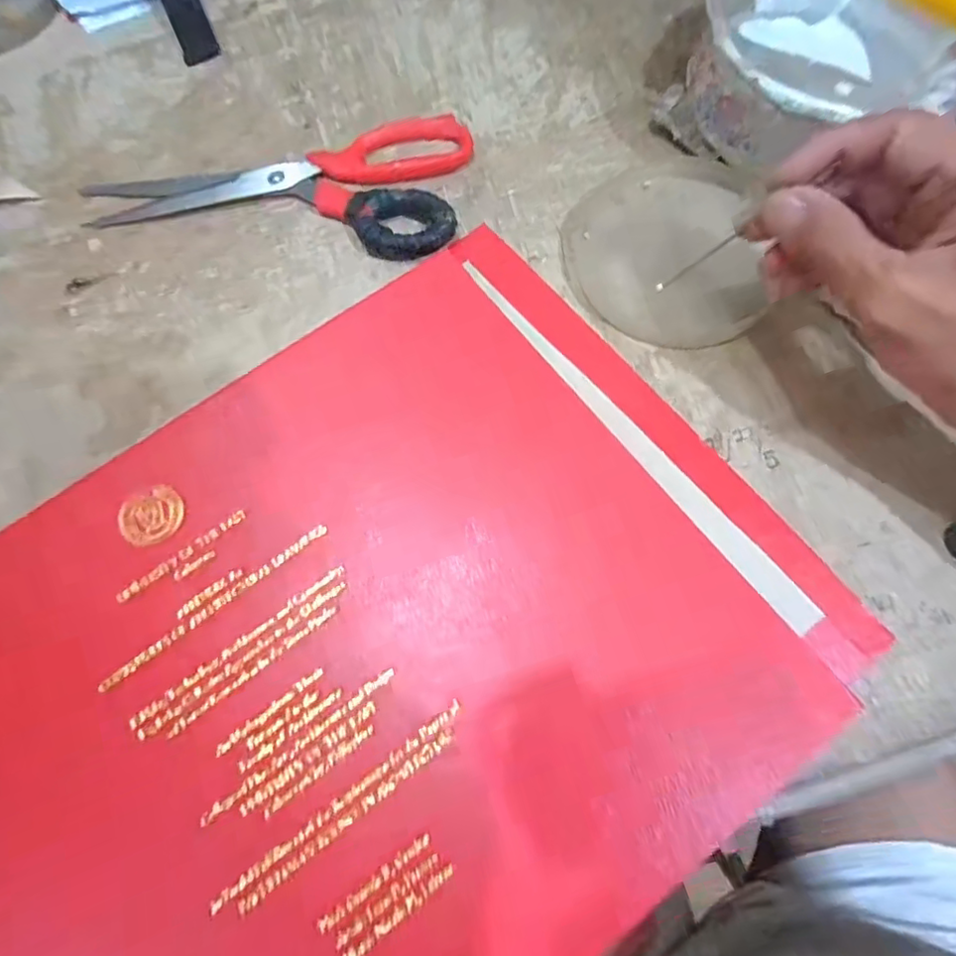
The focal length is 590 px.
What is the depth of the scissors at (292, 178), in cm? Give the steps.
Edge pixels: (89, 224), (474, 142)
Physical size across the view ≈ 24.3 cm
Size in pixels = sqrt((474 - 89)^2 + (224 - 142)^2) = 394 px
Depth = focal length * physical size / size in pixels = 590 * 24.3 / 394 = 36.4 cm
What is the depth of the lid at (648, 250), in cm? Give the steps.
Edge pixels: (560, 251), (762, 251)
Physical size across the view ≈ 11.5 cm
Size in pixels = 762 - 560 = 202 px
Depth = focal length * physical size / size in pixels = 590 * 11.5 / 202 = 33.6 cm
